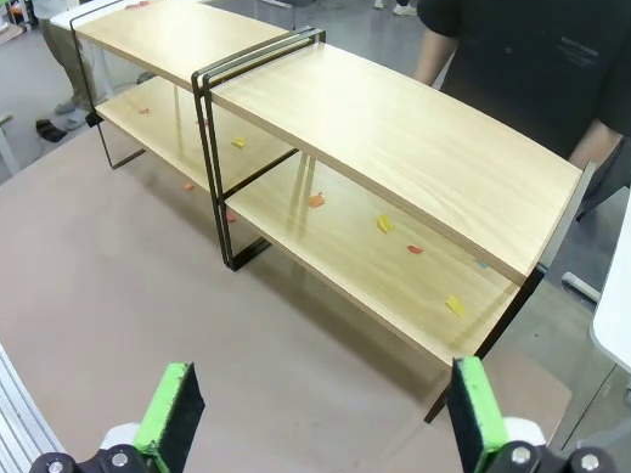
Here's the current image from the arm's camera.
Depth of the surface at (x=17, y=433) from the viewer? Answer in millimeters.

About 626 millimeters.

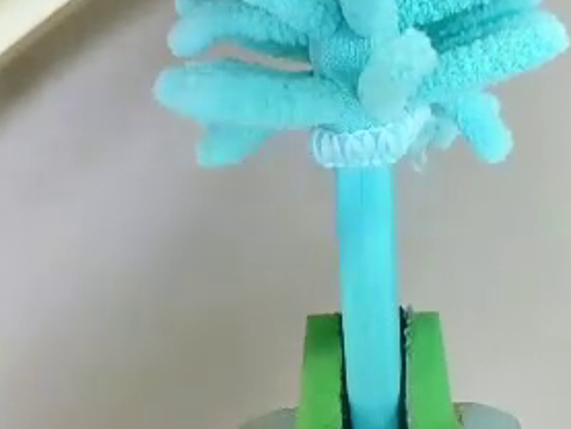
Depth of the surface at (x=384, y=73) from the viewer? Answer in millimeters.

About 100 millimeters.

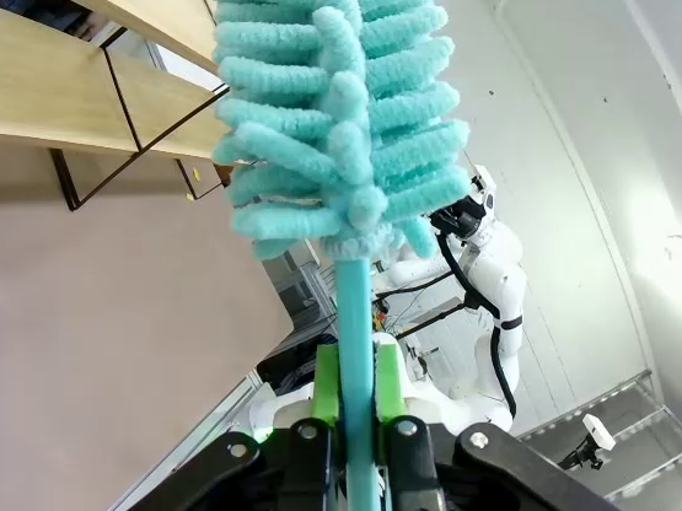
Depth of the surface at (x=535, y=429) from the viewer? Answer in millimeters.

About 3628 millimeters.

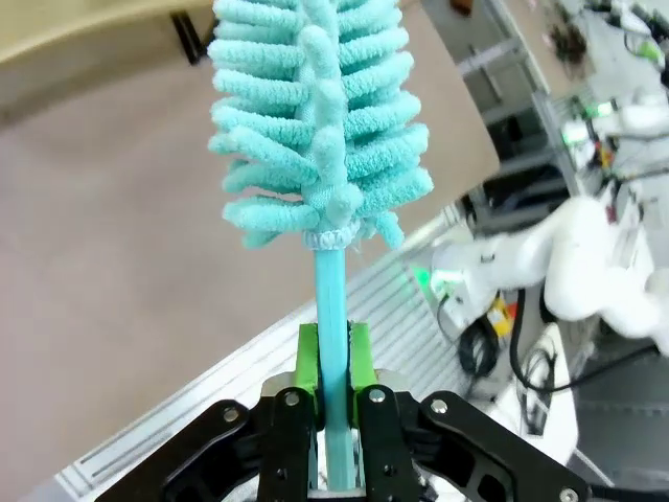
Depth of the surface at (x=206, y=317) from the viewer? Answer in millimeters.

About 463 millimeters.

